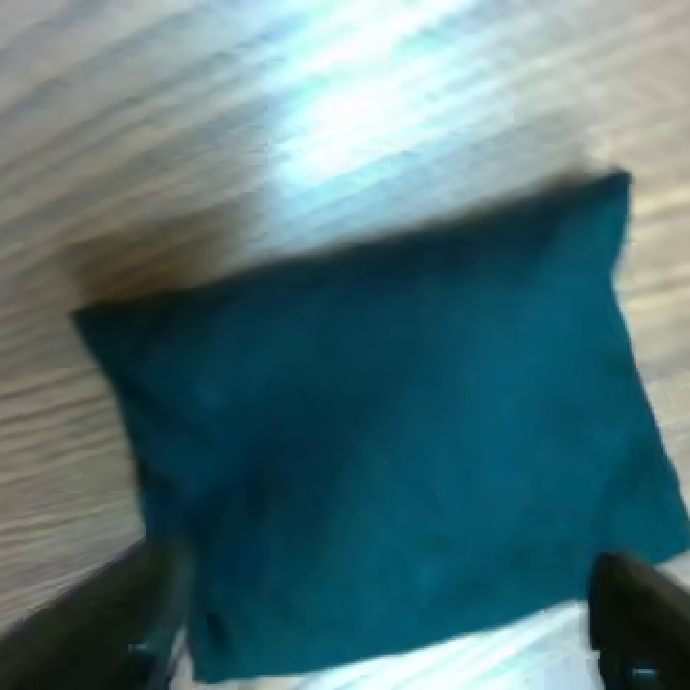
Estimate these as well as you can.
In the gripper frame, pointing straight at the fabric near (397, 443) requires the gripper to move down.
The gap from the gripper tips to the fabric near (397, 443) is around 15 cm.
